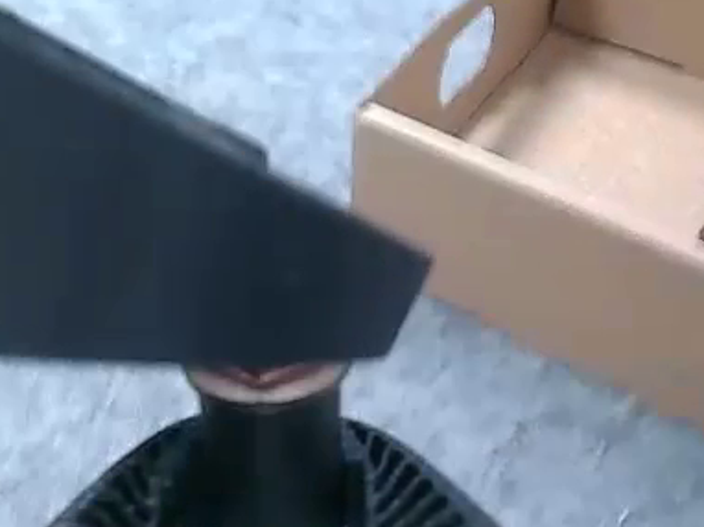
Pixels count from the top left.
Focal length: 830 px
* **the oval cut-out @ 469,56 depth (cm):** 37.8
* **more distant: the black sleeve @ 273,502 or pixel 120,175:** black sleeve @ 273,502
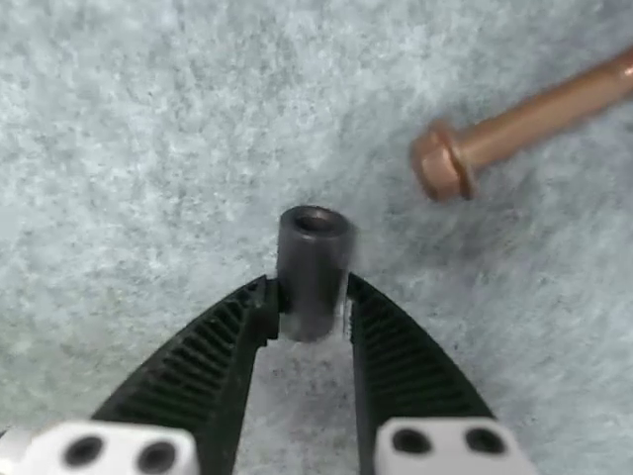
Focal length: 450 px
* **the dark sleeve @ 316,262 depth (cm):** 11.1
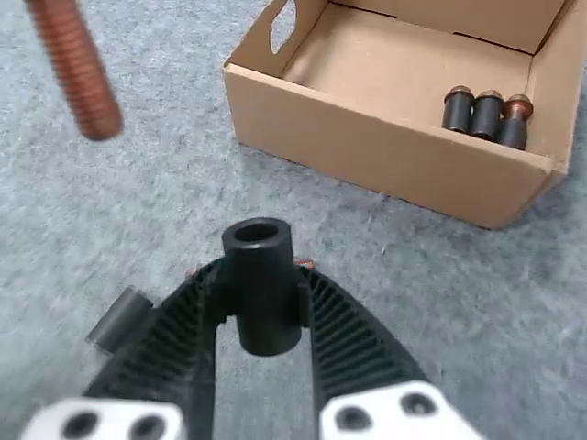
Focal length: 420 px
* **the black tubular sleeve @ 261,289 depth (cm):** 11.5
